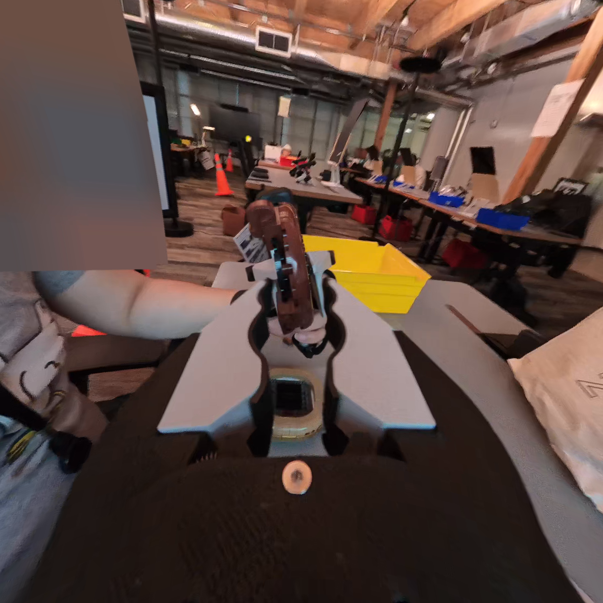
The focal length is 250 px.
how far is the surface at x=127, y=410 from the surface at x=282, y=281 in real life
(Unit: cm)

8.5 centimetres

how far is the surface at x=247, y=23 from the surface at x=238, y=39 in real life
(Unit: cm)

56.9 centimetres

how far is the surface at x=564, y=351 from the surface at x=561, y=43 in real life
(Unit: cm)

703.5 centimetres

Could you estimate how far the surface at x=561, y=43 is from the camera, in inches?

Roughly 166.3 inches.

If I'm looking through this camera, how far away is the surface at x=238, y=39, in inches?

Somewhere near 183.5 inches.

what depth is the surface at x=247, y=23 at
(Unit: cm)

It's roughly 486.0 centimetres from the lens.

